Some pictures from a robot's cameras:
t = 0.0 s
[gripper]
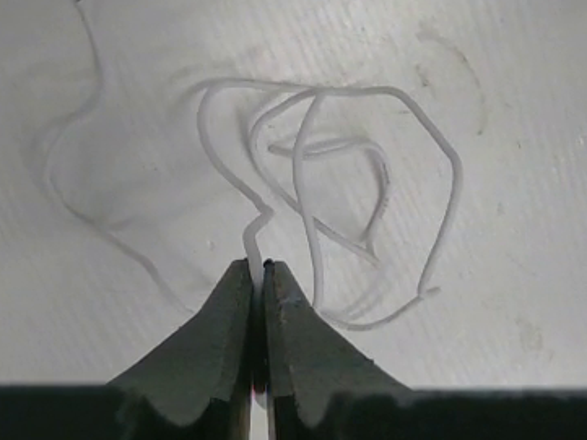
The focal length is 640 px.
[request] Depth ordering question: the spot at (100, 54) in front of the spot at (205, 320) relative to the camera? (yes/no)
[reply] No
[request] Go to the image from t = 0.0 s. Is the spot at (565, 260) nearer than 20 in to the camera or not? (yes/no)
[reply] Yes
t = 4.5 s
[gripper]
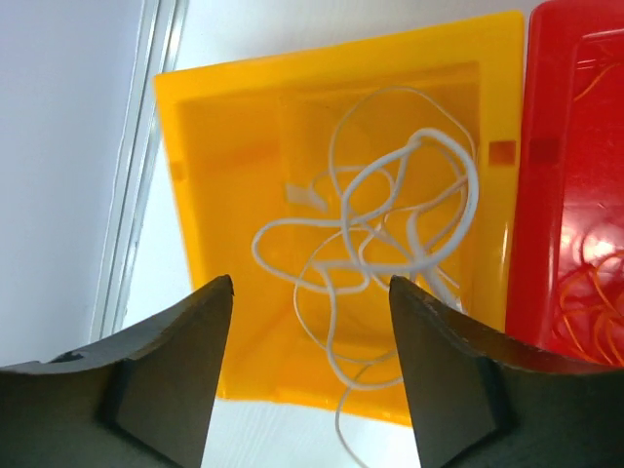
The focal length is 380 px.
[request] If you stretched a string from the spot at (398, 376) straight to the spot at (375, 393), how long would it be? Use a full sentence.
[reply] The distance from the spot at (398, 376) to the spot at (375, 393) is 0.7 in.
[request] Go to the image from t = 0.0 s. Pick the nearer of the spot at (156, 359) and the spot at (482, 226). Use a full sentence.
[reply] For the spot at (156, 359) versus the spot at (482, 226), closer to the camera is the spot at (156, 359).
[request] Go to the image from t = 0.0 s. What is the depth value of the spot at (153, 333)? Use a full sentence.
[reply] From the lens, the spot at (153, 333) is about 9.3 in away.
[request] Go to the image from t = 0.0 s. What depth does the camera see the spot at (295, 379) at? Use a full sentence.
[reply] The picture puts the spot at (295, 379) at a depth of 3.2 in.
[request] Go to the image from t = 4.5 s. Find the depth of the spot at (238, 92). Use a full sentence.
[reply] The distance from the camera to the spot at (238, 92) is 5.3 in.
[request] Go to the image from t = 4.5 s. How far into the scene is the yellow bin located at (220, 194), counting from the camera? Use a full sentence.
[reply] The yellow bin located at (220, 194) sits 6.9 in from the camera.
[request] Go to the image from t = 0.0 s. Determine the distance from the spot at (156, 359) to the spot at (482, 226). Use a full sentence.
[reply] The spot at (156, 359) and the spot at (482, 226) are 7.4 in apart.
